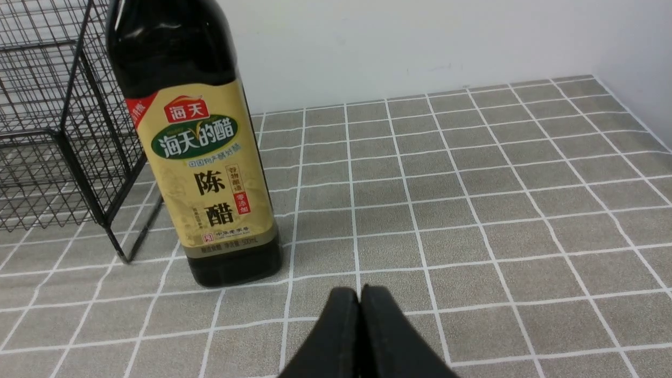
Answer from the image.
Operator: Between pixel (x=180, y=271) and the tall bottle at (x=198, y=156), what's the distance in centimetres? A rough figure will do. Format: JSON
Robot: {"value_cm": 12}
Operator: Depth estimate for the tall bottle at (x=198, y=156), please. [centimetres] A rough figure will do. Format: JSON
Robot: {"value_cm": 30}
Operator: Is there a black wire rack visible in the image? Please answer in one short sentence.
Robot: Yes, a black wire rack is visible at the left side.
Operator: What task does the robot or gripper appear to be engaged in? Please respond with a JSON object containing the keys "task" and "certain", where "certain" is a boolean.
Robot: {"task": "possibly approaching the items on the surface, with nothing visibly grasped yet", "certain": false}
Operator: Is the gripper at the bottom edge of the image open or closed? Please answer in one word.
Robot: Closed
